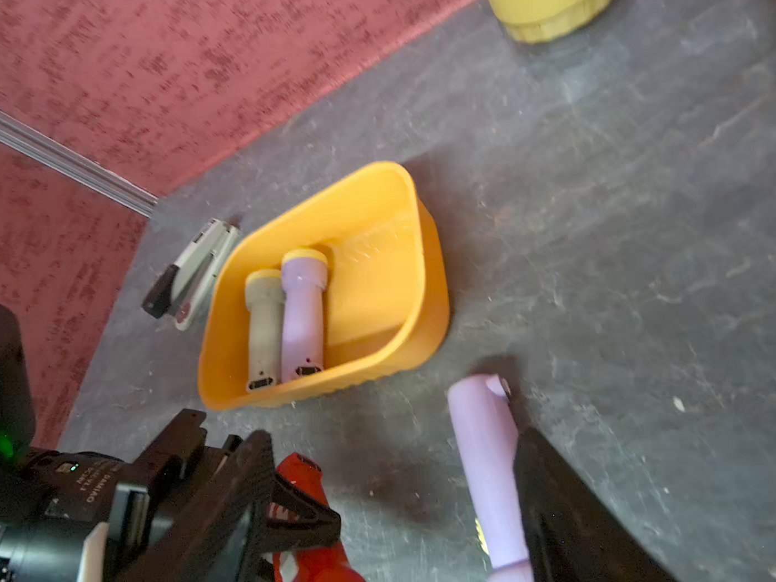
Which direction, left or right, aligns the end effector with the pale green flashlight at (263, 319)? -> To center on the pale green flashlight at (263, 319), the arm must translate left.
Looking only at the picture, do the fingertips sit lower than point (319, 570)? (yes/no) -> No.
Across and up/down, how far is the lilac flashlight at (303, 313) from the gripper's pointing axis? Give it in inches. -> The in-plane displacement from the gripper axis to the lilac flashlight at (303, 313) amounts to 3.2 inches to the left and 4.8 inches down.
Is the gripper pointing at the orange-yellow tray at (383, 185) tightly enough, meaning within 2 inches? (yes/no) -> Yes
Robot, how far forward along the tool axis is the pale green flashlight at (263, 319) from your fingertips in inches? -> In the gripper's forward direction, the gap from the tips to the pale green flashlight at (263, 319) measures 9.3 inches.
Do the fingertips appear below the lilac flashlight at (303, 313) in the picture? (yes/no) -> Yes.
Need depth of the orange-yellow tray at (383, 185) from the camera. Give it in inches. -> The z-distance from the camera to the orange-yellow tray at (383, 185) is 13.2 inches.
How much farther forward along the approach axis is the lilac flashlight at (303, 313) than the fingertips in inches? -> Along where the gripper points, the separation between its tips and the lilac flashlight at (303, 313) is 8.6 inches.
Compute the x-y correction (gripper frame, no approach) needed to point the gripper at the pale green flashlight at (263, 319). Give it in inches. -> In the end effector's frame, pointing the fingers straight at the pale green flashlight at (263, 319) calls for a shift of 4.9 inches to the left and 5.6 inches down.
